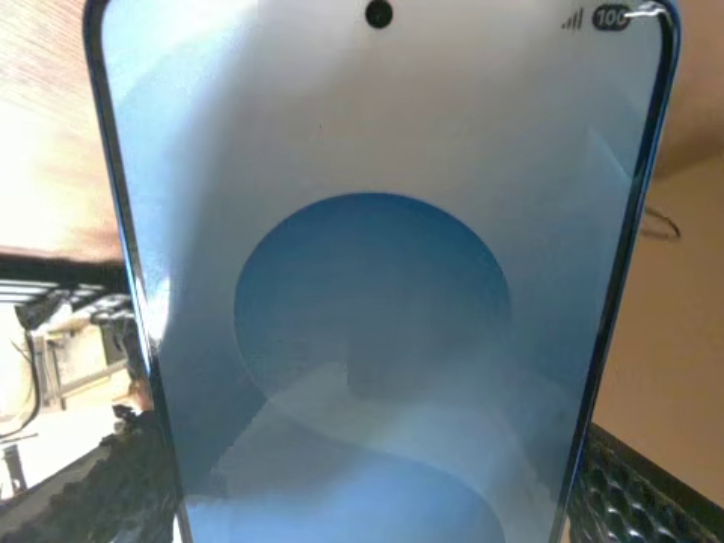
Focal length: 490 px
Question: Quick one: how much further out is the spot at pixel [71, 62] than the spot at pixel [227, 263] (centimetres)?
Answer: 16.4

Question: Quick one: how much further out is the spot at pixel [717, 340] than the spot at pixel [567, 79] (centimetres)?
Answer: 73.2

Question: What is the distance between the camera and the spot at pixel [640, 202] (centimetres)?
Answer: 6.8

